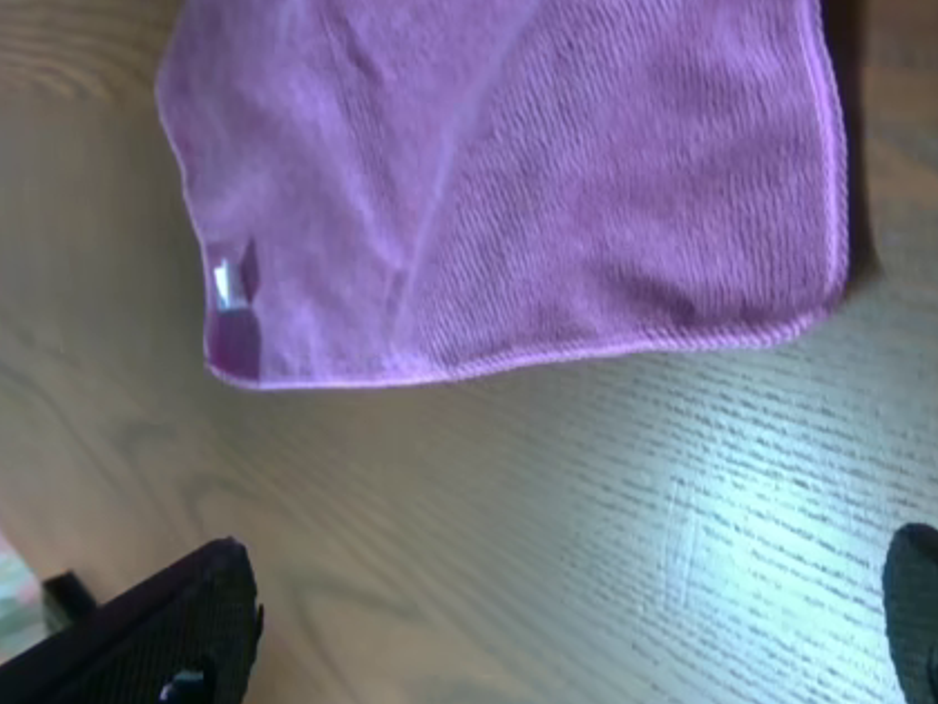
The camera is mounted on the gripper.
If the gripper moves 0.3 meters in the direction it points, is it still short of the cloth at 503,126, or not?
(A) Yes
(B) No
B
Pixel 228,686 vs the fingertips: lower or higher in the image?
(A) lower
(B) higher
A
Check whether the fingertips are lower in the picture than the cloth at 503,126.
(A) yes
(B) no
A
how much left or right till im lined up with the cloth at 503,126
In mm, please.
left 16 millimeters
